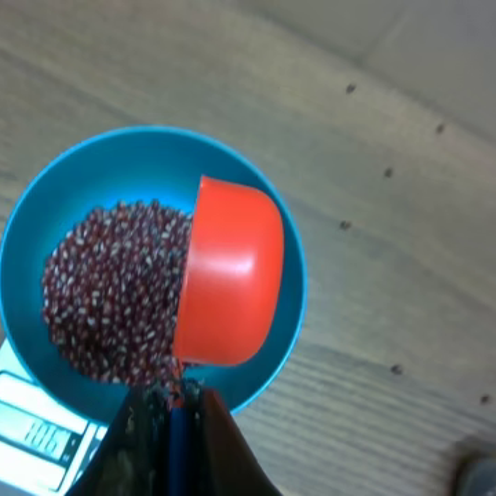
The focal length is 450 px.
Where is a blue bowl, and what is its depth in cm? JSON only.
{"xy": [146, 163], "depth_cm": 28.6}
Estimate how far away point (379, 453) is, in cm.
34.3
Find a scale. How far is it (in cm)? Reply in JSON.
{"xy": [28, 442], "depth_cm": 28.5}
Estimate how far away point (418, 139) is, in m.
0.422
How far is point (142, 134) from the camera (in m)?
0.259
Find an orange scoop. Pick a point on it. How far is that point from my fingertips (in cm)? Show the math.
Where the fingertips would meet: pixel (186, 410), depth ≈ 9.5 cm
Orange scoop: pixel (236, 243), depth ≈ 12.9 cm
Forward = object depth - fingertip depth = 12.9 - 9.5 = 3.4 cm
Right of the fingertips ≈ 1.4 cm
Down from the fingertips ≈ -3.6 cm
Straight-line distance = √(forward² + right² + down²) = √(3.4² + 1.4² + (-3.6)²) = 5.1 cm
